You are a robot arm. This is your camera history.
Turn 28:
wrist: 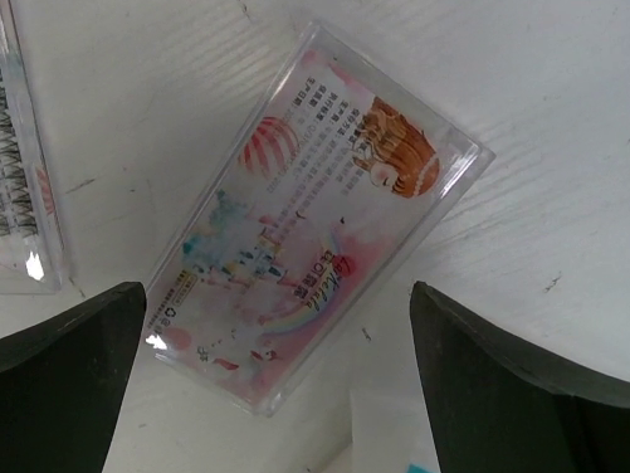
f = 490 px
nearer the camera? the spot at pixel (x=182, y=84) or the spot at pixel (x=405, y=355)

spot at pixel (x=182, y=84)

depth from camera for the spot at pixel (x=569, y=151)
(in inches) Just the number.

5.9

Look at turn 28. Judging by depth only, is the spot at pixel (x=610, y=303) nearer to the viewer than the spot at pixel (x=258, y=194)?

no

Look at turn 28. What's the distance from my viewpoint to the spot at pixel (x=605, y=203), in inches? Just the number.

6.1

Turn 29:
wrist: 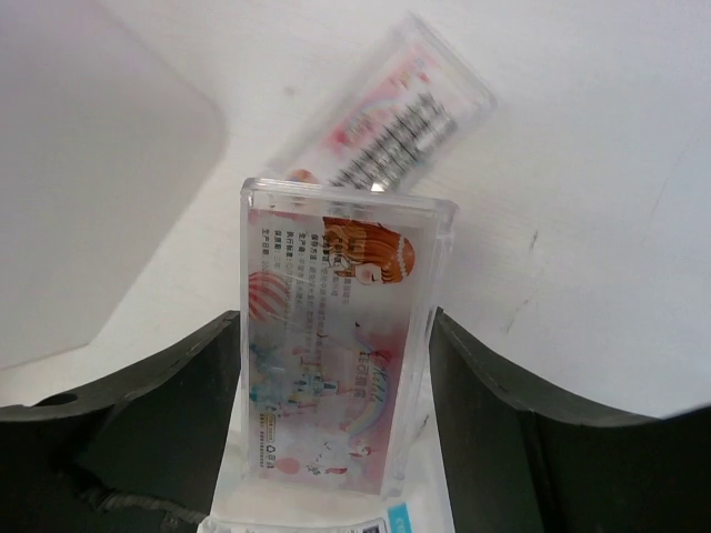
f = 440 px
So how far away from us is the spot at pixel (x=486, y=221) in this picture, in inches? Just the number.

9.0

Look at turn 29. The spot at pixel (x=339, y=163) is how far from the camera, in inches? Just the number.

9.6

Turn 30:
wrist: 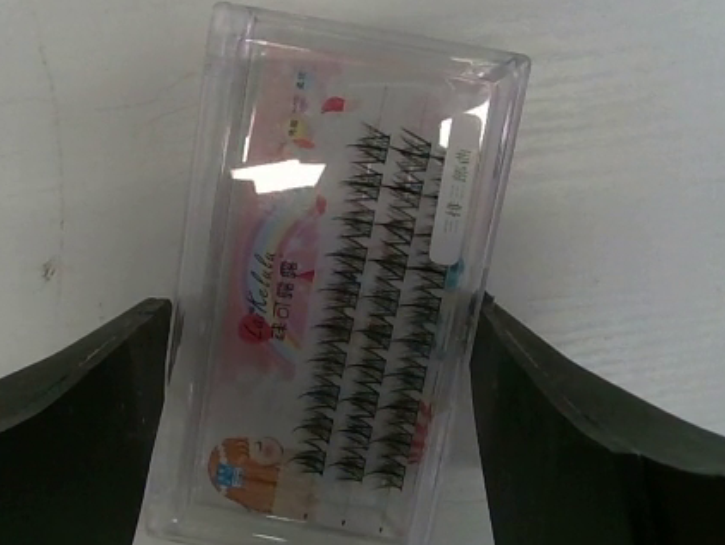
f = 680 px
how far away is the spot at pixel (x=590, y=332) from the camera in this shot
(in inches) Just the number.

5.9

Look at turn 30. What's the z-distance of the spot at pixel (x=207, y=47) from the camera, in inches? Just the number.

5.6

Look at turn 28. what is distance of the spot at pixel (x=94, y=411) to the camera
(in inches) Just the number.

4.5

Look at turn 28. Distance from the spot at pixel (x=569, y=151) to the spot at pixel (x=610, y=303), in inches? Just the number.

2.2

